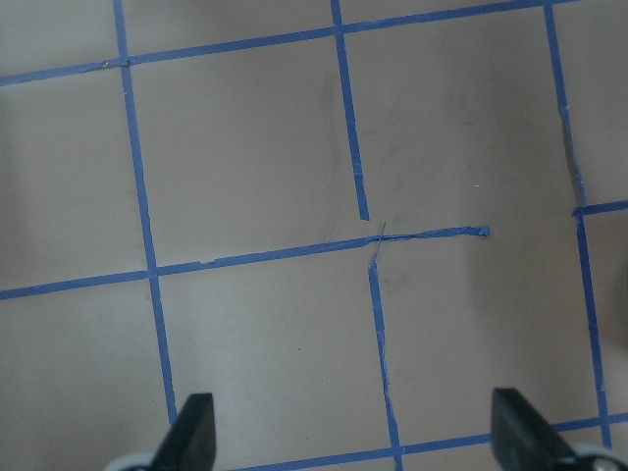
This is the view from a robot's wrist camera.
### Estimate the camera's range to the spot at pixel (608, 392). [inches] Round it. Reply in plain English.
Depth: 20 inches.

### Can you tell how far the spot at pixel (308, 274) is from the camera (inches)? Round it. Reply in plain English.
It's 20 inches away.

### Camera distance of the spot at pixel (102, 46) (inches)? Round it. Reply in plain English.
Maybe 20 inches.

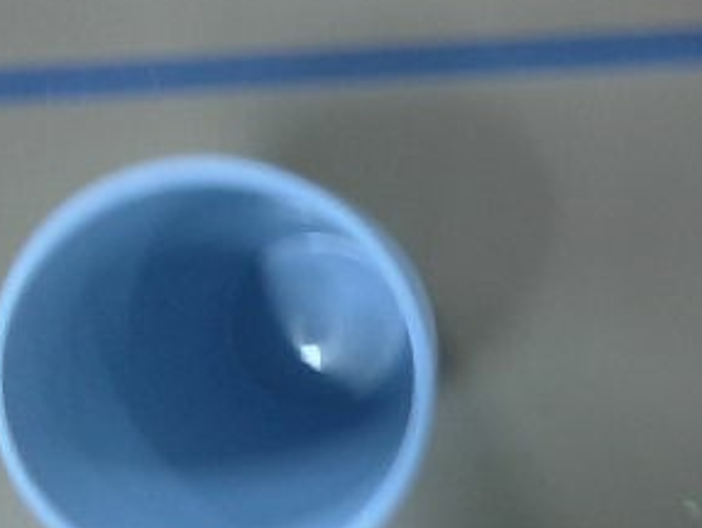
### Estimate the camera's range to the spot at pixel (201, 45). [inches] Round it. Reply in plain English.
Depth: 12 inches.

### Can you tell how far the spot at pixel (169, 143) is from the camera (inches)? Round it. Reply in plain English.
It's 12 inches away.

### Camera distance of the spot at pixel (91, 355) (inches)? Round it. Reply in plain English.
Maybe 10 inches.

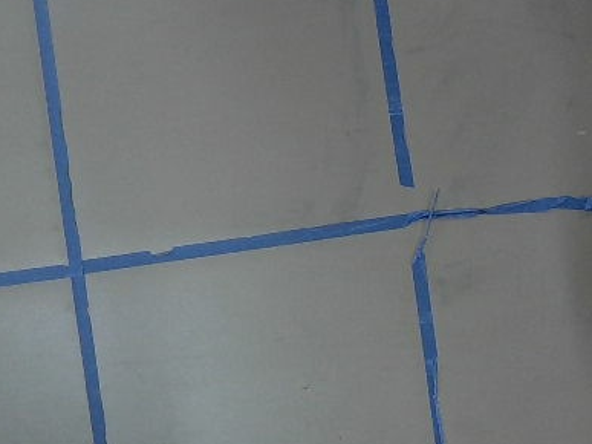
### Estimate the camera's range to the spot at pixel (234, 273). [inches] Round it. Reply in plain English.
Depth: 20 inches.

### Can you tell how far the spot at pixel (217, 112) is from the camera (inches)? Round it. Reply in plain English.
It's 20 inches away.

### Camera distance of the spot at pixel (161, 60) (inches)? Round it. Reply in plain English.
Maybe 20 inches.

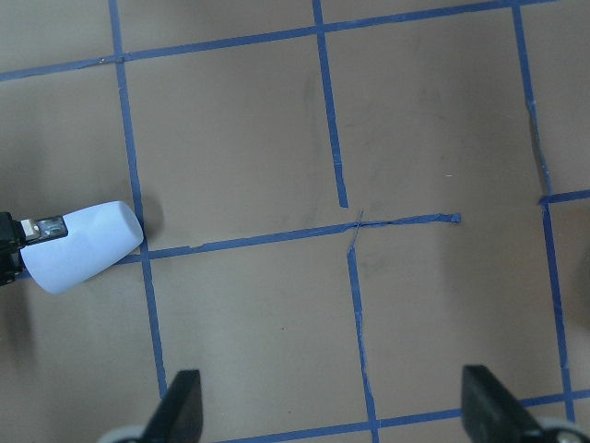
### Estimate the camera's range to the spot at pixel (99, 53). [inches] Round it. Reply in plain English.
Depth: 20 inches.

### Can you tell how far the spot at pixel (110, 93) is from the camera (inches)? Round it. Reply in plain English.
It's 20 inches away.

### Camera distance of the spot at pixel (135, 234) (inches)? Round it. Reply in plain English.
Maybe 19 inches.

